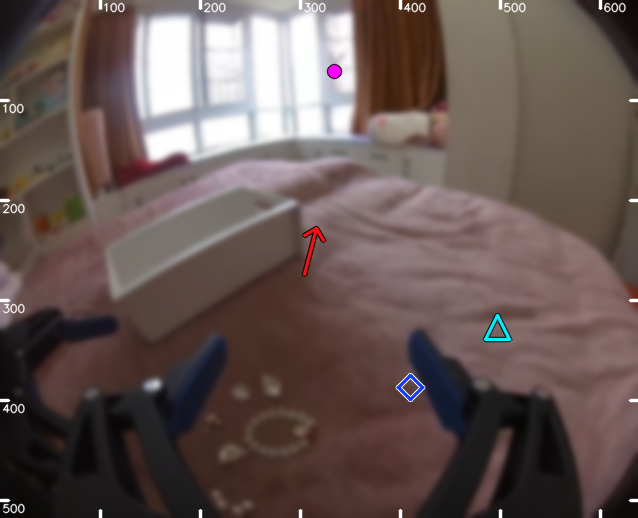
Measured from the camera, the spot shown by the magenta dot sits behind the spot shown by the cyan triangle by 76.0 in.
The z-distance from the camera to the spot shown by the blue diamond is 8.7 in.
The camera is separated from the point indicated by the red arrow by 19.3 in.
